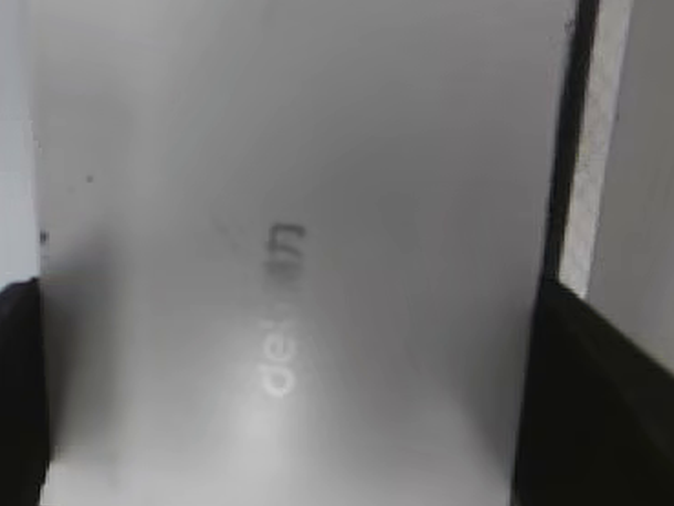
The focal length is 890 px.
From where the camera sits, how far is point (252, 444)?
0.12 m

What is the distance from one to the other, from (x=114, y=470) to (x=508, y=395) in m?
0.05

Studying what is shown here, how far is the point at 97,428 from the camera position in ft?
0.40

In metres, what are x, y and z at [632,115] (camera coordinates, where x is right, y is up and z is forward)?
(0.049, 0.023, 0.150)

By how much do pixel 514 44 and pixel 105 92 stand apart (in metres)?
0.05

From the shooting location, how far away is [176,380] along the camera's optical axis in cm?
11.8

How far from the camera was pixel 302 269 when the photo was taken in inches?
4.41

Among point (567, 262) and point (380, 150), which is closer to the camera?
point (380, 150)

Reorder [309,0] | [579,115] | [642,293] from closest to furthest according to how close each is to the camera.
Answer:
[309,0], [579,115], [642,293]

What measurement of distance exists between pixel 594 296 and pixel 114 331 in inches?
3.50

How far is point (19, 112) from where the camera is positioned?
145 mm

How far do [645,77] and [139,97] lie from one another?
0.09 metres

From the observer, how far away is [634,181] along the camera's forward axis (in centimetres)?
15.5

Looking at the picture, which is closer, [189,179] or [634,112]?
[189,179]

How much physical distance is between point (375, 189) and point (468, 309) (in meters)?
0.02

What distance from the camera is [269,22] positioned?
0.10 metres

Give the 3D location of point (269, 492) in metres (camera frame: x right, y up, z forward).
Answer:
(-0.009, -0.032, 0.126)

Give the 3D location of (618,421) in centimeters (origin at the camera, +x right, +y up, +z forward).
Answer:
(2.6, -1.5, 8.7)

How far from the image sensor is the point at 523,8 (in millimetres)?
102

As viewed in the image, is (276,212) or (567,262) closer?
(276,212)

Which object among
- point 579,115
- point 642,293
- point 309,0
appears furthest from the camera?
point 642,293

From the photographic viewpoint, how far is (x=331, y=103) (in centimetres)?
10.5
